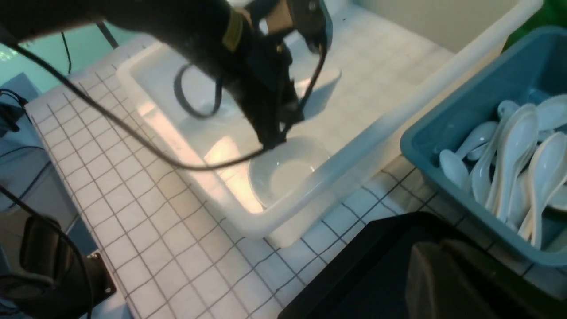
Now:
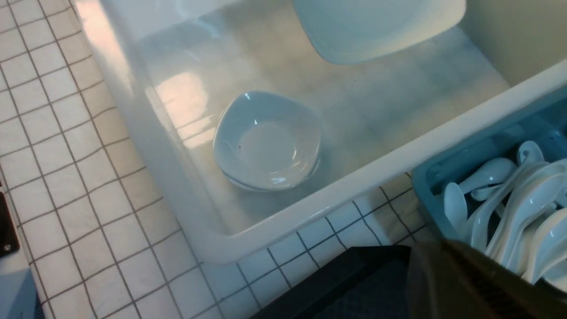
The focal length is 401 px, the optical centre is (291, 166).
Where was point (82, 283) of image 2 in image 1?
[166, 303]
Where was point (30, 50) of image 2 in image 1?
[105, 151]
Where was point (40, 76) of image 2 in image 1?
[114, 166]
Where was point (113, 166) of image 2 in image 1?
[176, 213]
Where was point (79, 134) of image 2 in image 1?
[148, 197]
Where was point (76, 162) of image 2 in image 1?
[149, 217]
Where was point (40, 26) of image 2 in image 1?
[109, 133]
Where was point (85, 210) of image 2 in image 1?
[161, 249]
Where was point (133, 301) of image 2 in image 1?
[208, 308]
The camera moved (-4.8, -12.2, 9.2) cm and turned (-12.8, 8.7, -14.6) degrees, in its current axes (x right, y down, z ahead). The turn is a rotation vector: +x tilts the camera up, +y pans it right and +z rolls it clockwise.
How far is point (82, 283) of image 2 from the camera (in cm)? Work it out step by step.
In image 1: (166, 303)
Lens distortion: small
Corrected for the turn = (166, 303) rotated by (12.8, -8.7, 14.6) degrees = (82, 171)
Disparity in y = 171 - 283 = -112 px
Pixels from centre = 171 - 166 = 5 px
Depth = (focal length * move down - pixels from centre * move ahead) / disparity = (401 * (-12.2) - 5 * 9.2) / (-112) = (-4892.2 - 46) / (-112) = -4938.2 / (-112) = 44.1 cm
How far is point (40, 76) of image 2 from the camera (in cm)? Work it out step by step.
In image 1: (114, 166)
Lens distortion: small
Corrected for the turn = (114, 166) rotated by (12.8, -8.7, 14.6) degrees = (45, 12)
Disparity in y = 12 - 76 = -64 px
Pixels from centre = 12 - 166 = -154 px
Depth = (focal length * move down - pixels from centre * move ahead) / disparity = (401 * (-12.2) - (-154) * 9.2) / (-64) = (-4892.2 - (-1416.8)) / (-64) = -3475.4 / (-64) = 54.3 cm
